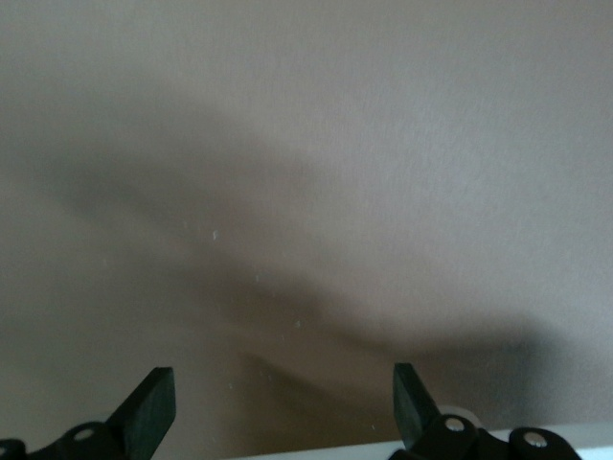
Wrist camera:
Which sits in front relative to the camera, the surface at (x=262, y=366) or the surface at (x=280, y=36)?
surface at (x=280, y=36)

